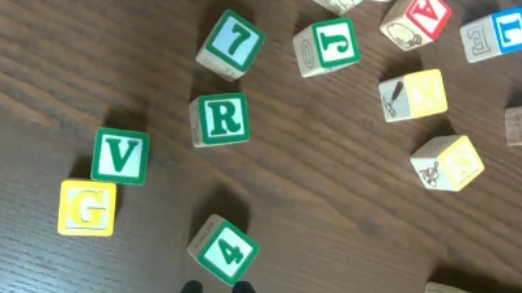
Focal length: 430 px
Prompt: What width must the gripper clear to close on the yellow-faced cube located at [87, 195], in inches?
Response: About 1.2 in.

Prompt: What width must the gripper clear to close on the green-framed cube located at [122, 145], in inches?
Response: About 1.2 in.

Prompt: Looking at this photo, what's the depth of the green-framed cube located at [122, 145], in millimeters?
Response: I'd say 243 mm.

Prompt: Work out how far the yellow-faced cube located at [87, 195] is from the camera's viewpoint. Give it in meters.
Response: 0.238 m or so.

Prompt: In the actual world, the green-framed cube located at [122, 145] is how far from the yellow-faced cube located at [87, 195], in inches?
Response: About 1.3 in, straight-line.

